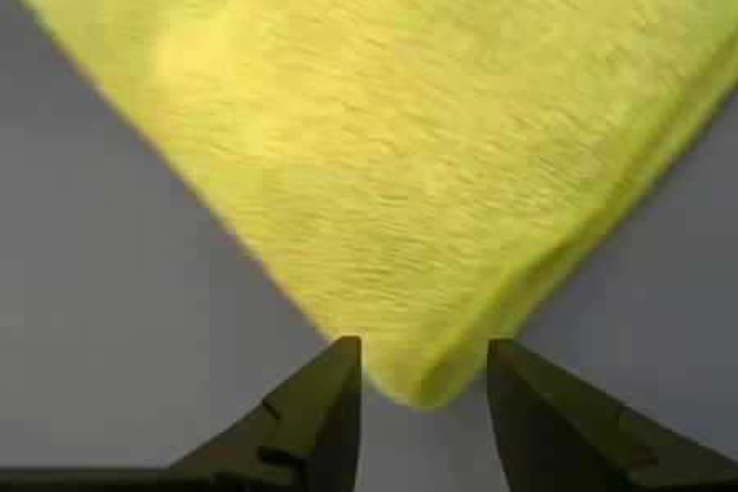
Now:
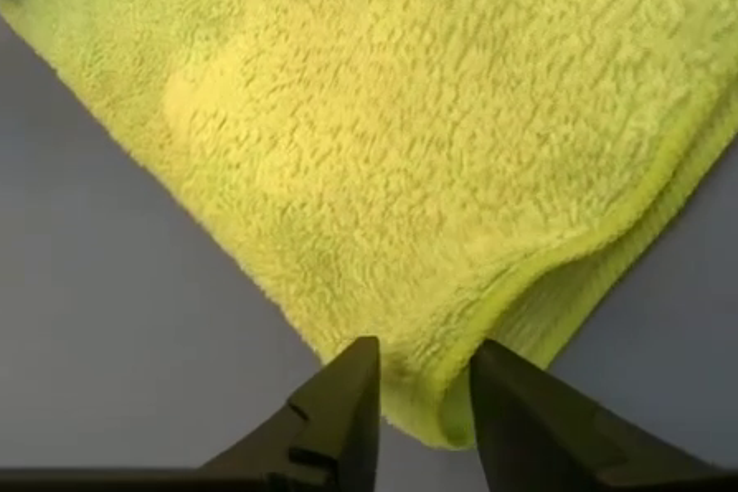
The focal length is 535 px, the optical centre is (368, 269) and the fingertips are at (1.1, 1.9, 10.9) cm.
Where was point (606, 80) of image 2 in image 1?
[585, 73]
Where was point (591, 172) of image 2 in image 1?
[565, 160]
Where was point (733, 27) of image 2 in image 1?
[700, 33]
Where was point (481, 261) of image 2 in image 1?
[458, 232]
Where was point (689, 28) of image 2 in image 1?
[661, 31]
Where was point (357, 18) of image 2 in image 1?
out of view
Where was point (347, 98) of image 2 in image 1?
[338, 69]
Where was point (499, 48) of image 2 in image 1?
[487, 34]
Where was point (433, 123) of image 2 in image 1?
[420, 100]
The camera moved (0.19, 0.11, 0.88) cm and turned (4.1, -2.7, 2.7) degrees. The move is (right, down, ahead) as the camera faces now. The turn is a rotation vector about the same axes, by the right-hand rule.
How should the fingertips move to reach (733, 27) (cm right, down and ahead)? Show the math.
In image 1: (700, 33)
Lens distortion: small
Without the rotation = (700, 33) rotated by (-4.1, 2.7, -2.7) degrees = (715, 55)
Disparity in y = 55 − 27 = 28 px
Pixels from centre = 55 − 269 = -214 px
Depth = (focal length × move down − pixels from centre × move ahead) ÷ disparity = (535 × 0.11 − (-214) × 0.88) ÷ 28 = (58.85 − (-188.32)) ÷ 28 = 247.17 ÷ 28 = 8.8 cm
Right of the camera = (x − centre x) × depth ÷ focal length = (733 − 368) × 8.8 ÷ 535 = 6.0 cm
Down from the camera = (y − centre y) × depth ÷ focal length = (27 − 269) × 8.8 ÷ 535 = -4.0 cm
Offset = (right, down, depth) − fingertips = (6.0, -4.0, 8.8) − (1.1, 1.9, 10.9) = (4.9, -5.9, -2.1) cm
Between the fingers? no
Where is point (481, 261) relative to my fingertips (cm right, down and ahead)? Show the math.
In image 1: (458, 232)
Lens distortion: small
Without the rotation = (458, 232) rotated by (-4.1, 2.7, -2.7) degrees = (483, 265)
Disparity in y = 265 − 261 = 4 px, too small to triangulate
Depth by eye ≈ 11.6 cm
Right of the camera = (x − centre x) × depth ÷ focal length = (481 − 368) × 11.6 ÷ 535 = 2.5 cm
Down from the camera = (y − centre y) × depth ÷ focal length = (261 − 269) × 11.6 ÷ 535 = -0.2 cm
Offset = (right, down, depth) − fingertips = (2.5, -0.2, 11.6) − (1.1, 1.9, 10.9) = (1.4, -2.1, 0.7) cm
Between the fingers? maybe
